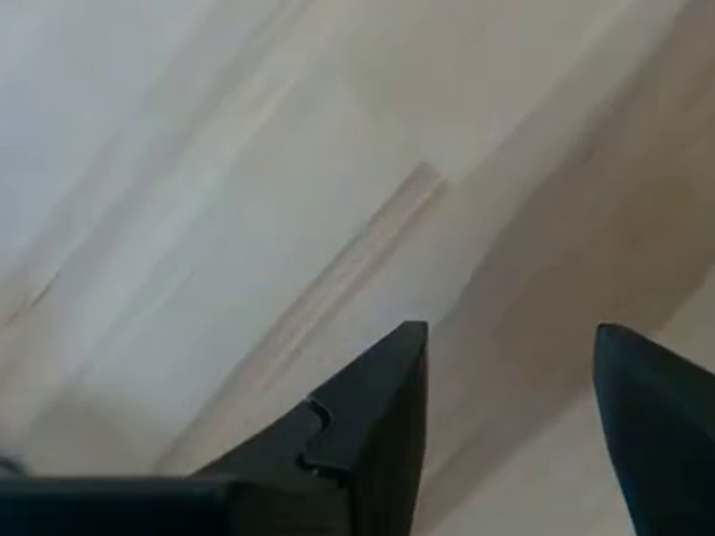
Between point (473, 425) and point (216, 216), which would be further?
point (216, 216)

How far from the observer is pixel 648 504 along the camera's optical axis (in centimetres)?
7.9

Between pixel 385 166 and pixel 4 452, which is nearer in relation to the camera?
pixel 385 166

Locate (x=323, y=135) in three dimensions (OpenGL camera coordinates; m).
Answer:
(-0.008, 0.034, -0.163)

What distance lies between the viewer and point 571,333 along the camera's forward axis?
0.458 ft

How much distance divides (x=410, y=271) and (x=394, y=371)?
0.072 m

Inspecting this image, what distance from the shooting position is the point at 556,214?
140 mm

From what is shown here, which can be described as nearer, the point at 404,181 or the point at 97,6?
the point at 404,181

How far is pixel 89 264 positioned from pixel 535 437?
136mm

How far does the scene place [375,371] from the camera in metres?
0.085

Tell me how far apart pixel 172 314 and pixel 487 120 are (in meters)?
0.103

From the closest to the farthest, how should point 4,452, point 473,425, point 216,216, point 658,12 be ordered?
point 658,12
point 473,425
point 216,216
point 4,452

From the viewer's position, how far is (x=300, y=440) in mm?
67

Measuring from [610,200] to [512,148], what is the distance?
26mm

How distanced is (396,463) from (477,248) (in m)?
0.078

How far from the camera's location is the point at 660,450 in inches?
2.96

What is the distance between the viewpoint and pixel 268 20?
0.551ft

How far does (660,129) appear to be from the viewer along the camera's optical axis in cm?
12.9

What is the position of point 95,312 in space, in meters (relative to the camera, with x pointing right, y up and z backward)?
(-0.075, -0.013, -0.196)

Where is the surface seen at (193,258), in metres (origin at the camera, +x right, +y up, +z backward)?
(-0.044, 0.003, -0.181)

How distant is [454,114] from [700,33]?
0.058 meters

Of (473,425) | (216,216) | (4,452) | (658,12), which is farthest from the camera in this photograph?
(4,452)

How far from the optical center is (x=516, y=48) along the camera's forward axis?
142 mm
